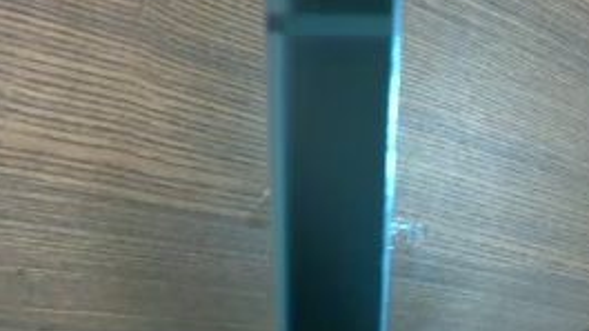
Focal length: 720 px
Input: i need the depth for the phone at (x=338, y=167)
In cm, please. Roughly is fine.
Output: ~5 cm.
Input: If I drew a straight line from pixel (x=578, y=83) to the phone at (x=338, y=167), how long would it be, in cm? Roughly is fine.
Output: ~33 cm.
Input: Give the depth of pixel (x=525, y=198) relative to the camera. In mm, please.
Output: ~357 mm.
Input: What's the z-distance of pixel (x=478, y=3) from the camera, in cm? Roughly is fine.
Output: ~31 cm.
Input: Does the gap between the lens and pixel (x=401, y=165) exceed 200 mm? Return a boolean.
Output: True
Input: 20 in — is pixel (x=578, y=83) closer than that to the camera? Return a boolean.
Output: True
